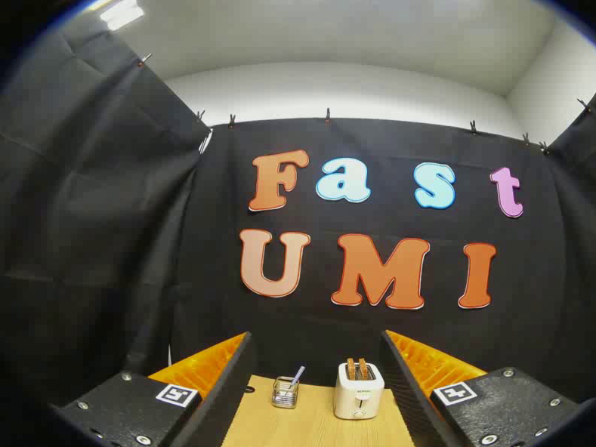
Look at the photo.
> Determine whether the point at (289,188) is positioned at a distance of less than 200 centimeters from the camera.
Yep
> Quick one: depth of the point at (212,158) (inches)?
46.2 inches
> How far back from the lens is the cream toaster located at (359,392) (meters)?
0.467 meters
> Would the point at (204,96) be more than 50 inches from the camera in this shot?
Yep
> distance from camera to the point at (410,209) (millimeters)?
865 millimeters
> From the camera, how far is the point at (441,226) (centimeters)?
81.6 centimeters
